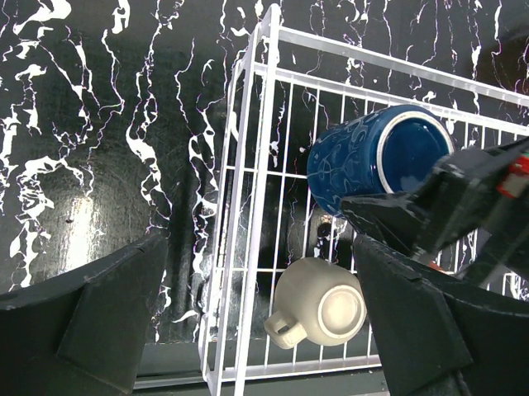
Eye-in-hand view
**Question:** In 3D, how far are the fingertips from the dark blue mug near (384, 152)?
**Answer:** I'd put it at 0.123m.

**Question:** Along the approach direction, how far must the gripper still advance to reach the beige mug near (318, 299)?
**Answer:** Estimated 0.015m.

**Question:** does the gripper need to shift right to line up with the beige mug near (318, 299)
Return a boolean.
**Answer:** True

